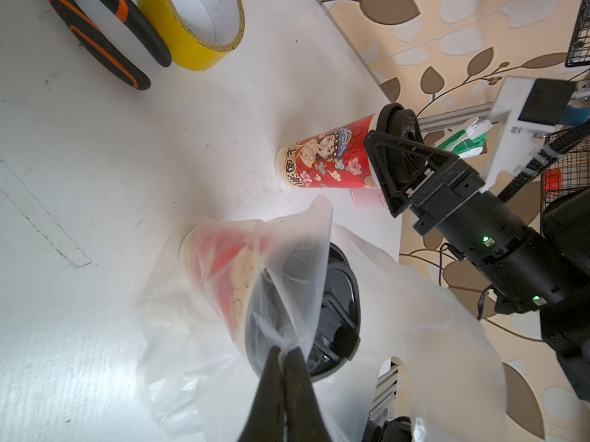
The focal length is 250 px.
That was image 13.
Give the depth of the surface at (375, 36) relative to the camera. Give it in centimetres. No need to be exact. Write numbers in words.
Fifty-three centimetres.
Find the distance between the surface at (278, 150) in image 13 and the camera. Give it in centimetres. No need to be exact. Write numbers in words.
Thirty-seven centimetres.
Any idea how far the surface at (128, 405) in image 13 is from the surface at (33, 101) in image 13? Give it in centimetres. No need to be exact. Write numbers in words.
Twenty-six centimetres.
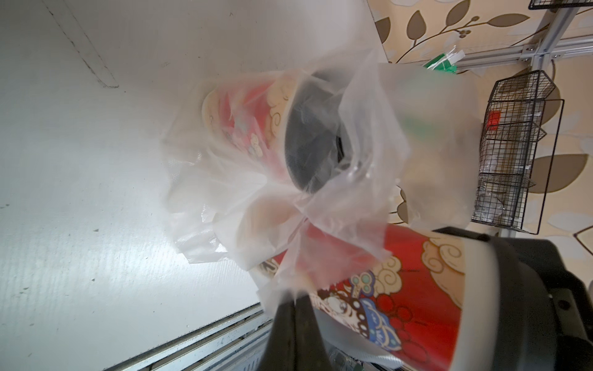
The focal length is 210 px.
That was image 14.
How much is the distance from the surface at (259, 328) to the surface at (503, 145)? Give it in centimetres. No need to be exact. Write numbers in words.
Seventy-six centimetres.
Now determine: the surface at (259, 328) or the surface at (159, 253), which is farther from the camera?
The surface at (259, 328).
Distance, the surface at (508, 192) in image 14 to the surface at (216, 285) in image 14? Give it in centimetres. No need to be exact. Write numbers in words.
Seventy-five centimetres.
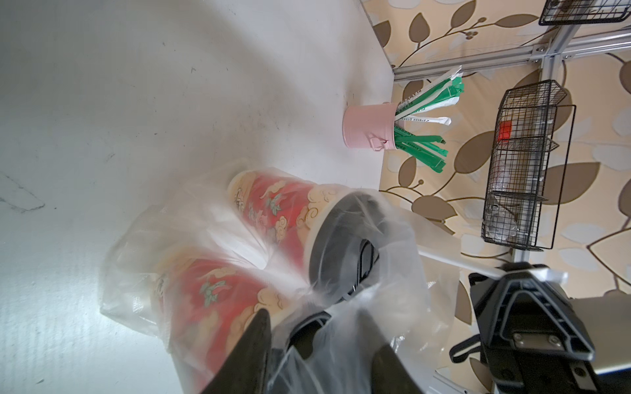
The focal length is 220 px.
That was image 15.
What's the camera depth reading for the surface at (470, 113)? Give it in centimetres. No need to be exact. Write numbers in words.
Sixty-nine centimetres.
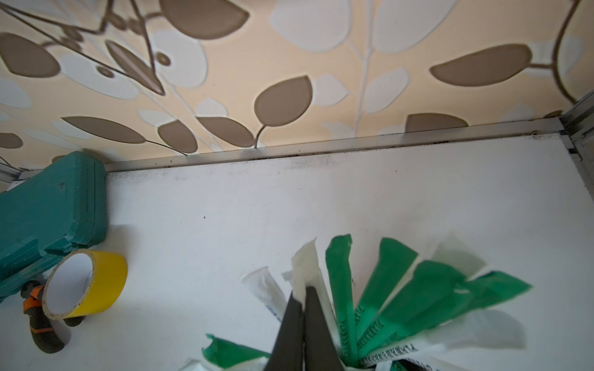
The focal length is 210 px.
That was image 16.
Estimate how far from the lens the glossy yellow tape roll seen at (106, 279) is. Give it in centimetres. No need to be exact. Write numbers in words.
Thirty-two centimetres.
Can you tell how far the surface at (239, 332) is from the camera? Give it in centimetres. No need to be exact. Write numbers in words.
Twenty-eight centimetres.
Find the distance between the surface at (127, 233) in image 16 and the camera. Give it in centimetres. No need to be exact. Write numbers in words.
Thirty-eight centimetres.
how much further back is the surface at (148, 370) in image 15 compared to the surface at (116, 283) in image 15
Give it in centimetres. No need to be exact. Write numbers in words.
Three centimetres.
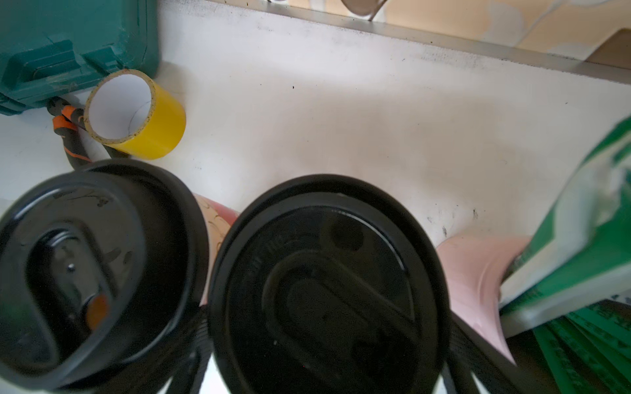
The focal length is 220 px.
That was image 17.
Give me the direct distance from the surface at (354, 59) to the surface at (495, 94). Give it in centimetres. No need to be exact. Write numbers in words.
Eighteen centimetres.
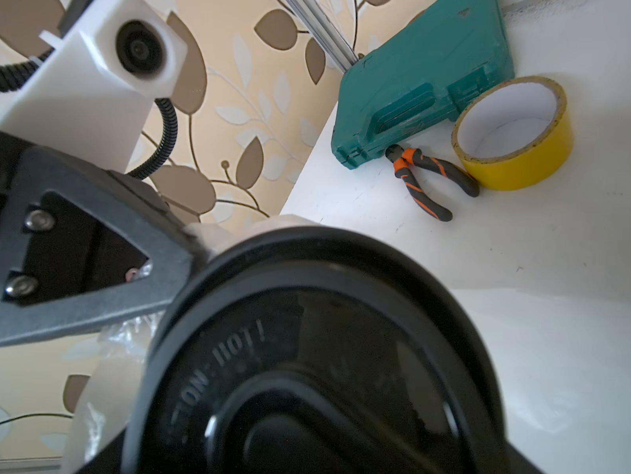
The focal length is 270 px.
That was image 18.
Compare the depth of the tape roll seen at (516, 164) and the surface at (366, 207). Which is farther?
The surface at (366, 207).
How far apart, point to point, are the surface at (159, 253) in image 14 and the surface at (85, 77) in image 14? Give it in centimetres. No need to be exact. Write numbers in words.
Seventeen centimetres.
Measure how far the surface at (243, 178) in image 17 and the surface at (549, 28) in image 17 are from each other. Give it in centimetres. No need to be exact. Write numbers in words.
Forty-two centimetres.
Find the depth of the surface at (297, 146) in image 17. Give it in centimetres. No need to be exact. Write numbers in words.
Twenty-eight centimetres.
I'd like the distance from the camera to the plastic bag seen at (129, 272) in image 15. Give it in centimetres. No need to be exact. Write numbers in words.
Nineteen centimetres.
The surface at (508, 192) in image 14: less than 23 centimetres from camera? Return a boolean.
False
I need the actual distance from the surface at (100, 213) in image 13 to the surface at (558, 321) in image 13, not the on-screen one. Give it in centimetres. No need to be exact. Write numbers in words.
Forty-two centimetres.
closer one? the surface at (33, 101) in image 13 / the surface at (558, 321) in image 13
The surface at (33, 101) in image 13.
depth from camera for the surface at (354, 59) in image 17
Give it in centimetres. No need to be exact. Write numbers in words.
Thirty centimetres.
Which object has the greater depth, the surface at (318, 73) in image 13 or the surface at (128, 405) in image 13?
The surface at (318, 73) in image 13.
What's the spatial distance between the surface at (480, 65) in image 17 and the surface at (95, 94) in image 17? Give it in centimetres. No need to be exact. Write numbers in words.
Forty-seven centimetres.
